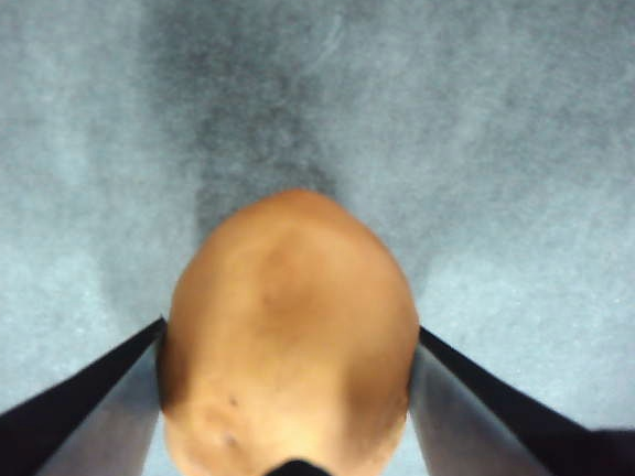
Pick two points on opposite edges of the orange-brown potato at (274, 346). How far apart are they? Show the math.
True span ≈ 5.4 cm
Endpoints: (167, 331), (410, 366)
Span in the image = √((410 - 167)² + (366 - 331)²) = 246 px
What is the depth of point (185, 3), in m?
0.113
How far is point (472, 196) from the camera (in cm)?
14.2
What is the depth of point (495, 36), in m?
0.119
